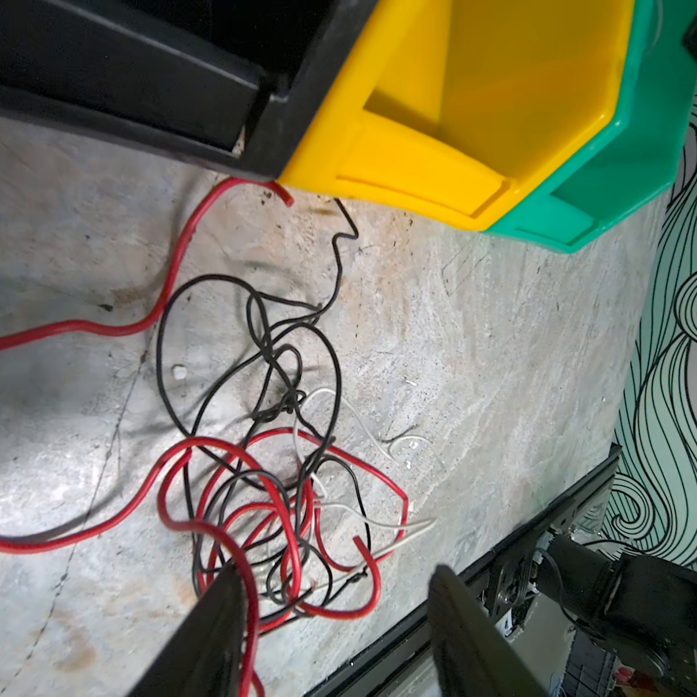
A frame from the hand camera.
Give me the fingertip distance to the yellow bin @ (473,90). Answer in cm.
Roughly 20.4 centimetres
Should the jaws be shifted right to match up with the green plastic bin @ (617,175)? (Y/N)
Y
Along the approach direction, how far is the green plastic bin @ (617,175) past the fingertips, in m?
Roughly 0.204 metres
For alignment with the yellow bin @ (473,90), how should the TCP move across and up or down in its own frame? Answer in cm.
Right 6.8 centimetres / up 11.1 centimetres
